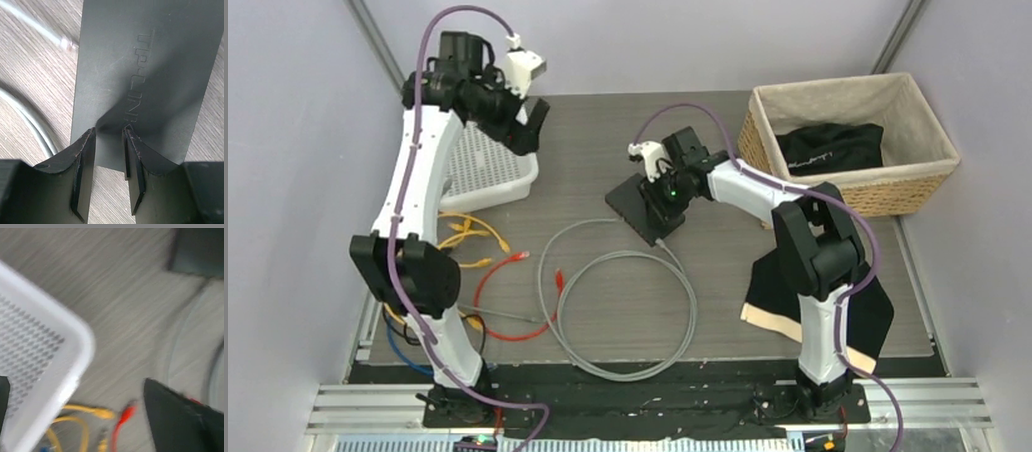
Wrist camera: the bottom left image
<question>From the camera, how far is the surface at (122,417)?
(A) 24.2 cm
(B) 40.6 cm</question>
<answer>B</answer>
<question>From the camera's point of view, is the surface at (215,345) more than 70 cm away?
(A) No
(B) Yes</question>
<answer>A</answer>
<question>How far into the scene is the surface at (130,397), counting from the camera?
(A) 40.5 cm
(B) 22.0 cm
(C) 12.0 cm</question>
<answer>A</answer>
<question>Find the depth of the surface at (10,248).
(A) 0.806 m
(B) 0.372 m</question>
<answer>B</answer>
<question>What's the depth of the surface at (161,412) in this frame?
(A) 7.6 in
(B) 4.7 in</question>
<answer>B</answer>
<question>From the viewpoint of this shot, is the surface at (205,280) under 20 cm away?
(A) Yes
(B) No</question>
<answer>B</answer>
